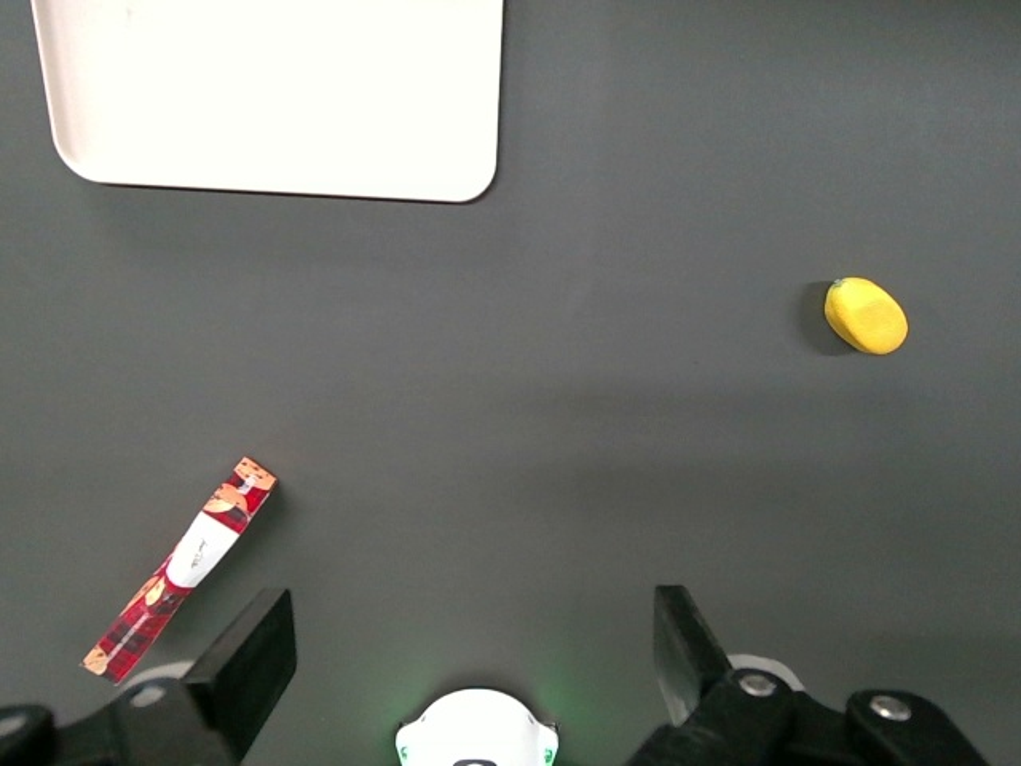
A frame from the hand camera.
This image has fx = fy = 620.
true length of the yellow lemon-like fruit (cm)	8.5
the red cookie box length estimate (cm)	24.5
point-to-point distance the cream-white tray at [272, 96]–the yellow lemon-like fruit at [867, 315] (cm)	55.7
